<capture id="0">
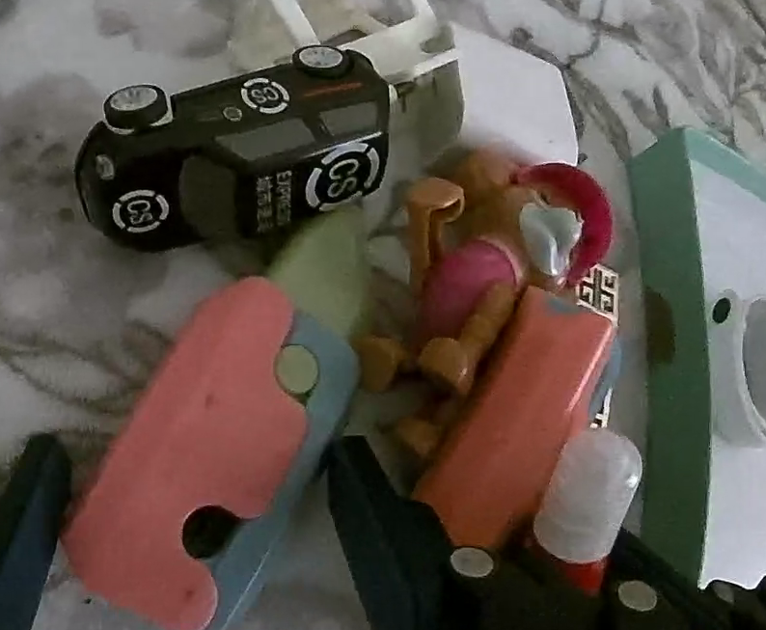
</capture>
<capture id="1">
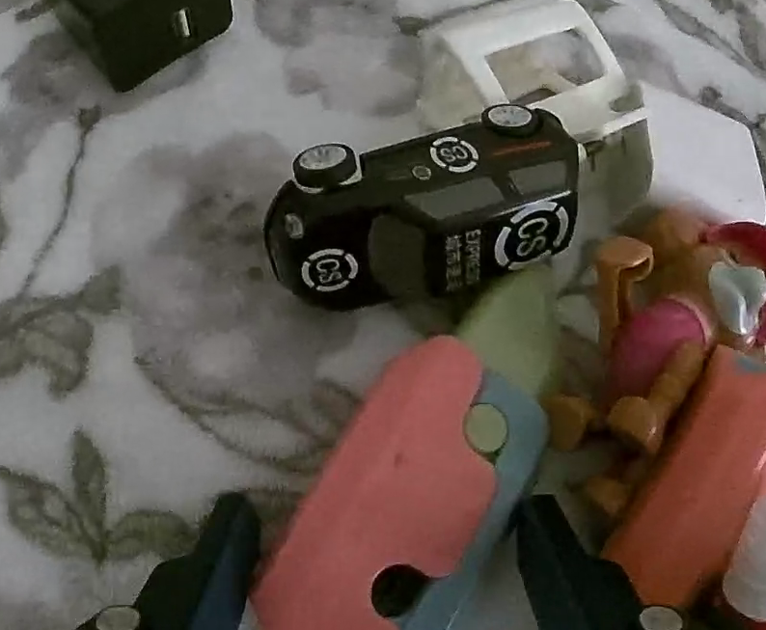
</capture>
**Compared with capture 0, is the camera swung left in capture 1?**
yes

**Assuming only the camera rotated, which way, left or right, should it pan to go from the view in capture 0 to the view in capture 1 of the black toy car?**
left

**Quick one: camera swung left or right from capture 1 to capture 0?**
right

